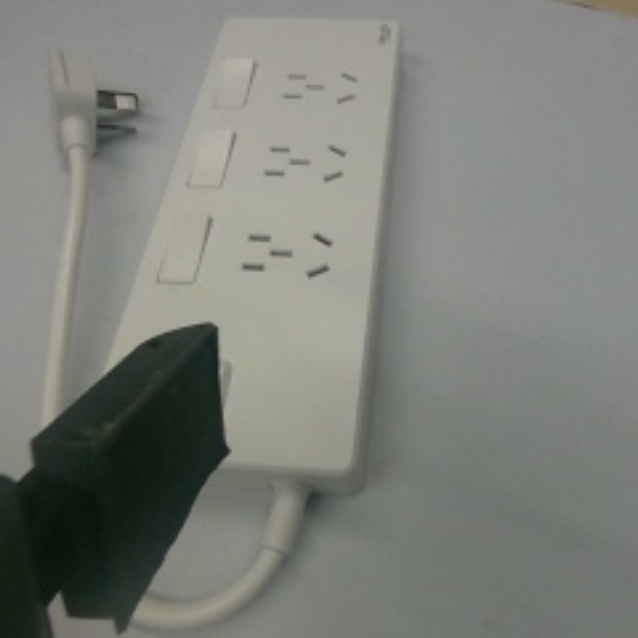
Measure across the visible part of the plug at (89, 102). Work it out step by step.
True span ≈ 3.7 cm
Edges: (54, 102), (139, 102)
Span in pixels = 139 - 54 = 85 px
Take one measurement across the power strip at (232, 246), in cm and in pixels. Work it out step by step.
True span ≈ 8.5 cm
Edges: (151, 240), (379, 259)
Span in pixels = √((379 - 151)² + (259 - 240)²) = 229 px
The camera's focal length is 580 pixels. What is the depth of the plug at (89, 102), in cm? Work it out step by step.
Distance = focal length · true span / span in pixels = 580 · 3.7 / 85 = 25.2 cm
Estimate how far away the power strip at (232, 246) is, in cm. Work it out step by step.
Distance = focal length · true span / span in pixels = 580 · 8.5 / 229 = 21.5 cm
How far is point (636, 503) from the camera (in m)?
0.187
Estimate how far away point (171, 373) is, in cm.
7.9
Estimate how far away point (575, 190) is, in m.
0.251
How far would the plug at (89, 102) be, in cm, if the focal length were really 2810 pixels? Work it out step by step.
Distance = focal length · true span / span in pixels = 2810 · 3.7 / 85 = 122.3 cm
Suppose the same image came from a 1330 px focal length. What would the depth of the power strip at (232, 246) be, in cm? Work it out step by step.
Distance = focal length · true span / span in pixels = 1330 · 8.5 / 229 = 49.4 cm
